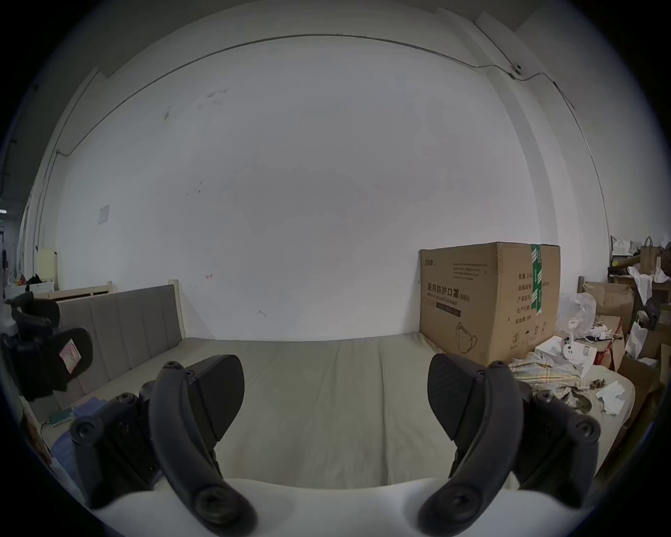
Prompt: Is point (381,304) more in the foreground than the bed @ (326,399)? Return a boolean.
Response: false

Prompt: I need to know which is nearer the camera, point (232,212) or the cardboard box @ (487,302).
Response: the cardboard box @ (487,302)

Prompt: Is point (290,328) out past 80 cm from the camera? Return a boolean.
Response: true

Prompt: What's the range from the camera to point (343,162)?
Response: 1.062 m

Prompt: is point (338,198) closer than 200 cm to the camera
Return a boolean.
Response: true

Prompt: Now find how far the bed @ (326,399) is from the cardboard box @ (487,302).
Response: 0.634 m

